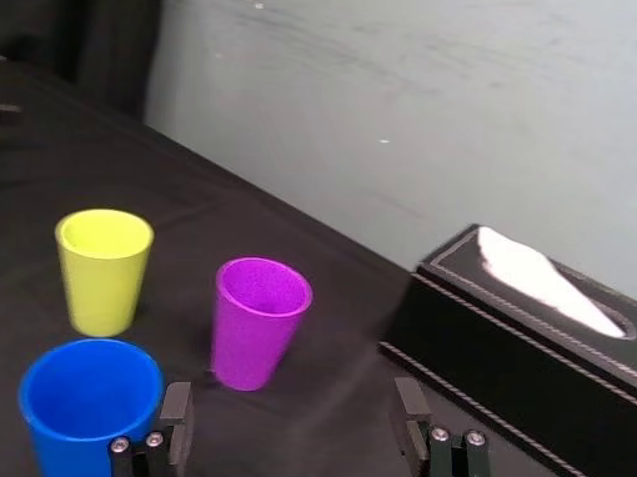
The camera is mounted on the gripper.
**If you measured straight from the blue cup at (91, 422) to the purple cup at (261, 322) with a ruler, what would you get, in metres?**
0.117 m

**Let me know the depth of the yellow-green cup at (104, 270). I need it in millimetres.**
331 mm

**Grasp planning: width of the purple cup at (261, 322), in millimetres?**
57 mm

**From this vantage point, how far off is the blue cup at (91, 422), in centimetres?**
29.0 cm

